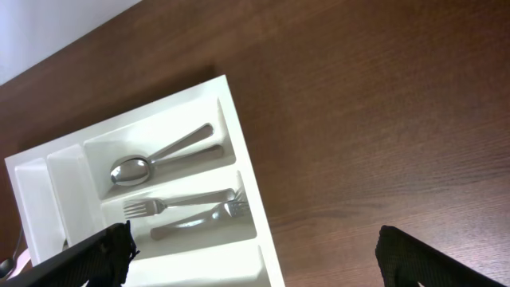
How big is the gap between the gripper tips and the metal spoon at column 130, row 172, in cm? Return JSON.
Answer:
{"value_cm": 37.7}
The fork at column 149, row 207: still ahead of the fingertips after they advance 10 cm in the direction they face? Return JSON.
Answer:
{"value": true}
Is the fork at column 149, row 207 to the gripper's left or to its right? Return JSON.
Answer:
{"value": "left"}
